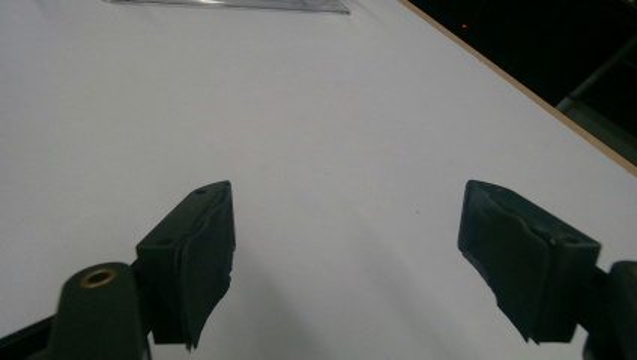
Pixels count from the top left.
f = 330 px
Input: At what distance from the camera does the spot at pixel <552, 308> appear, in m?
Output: Maybe 0.068 m.
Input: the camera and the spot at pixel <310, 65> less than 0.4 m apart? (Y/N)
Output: Y
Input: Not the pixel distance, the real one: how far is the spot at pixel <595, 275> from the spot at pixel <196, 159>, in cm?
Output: 16.0 cm or so.
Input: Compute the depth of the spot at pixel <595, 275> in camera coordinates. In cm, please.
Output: 6.5 cm from the camera.
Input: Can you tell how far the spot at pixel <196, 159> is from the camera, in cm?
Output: The camera is 16.9 cm from the spot at pixel <196, 159>.
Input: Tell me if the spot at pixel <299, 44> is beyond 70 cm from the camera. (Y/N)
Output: N
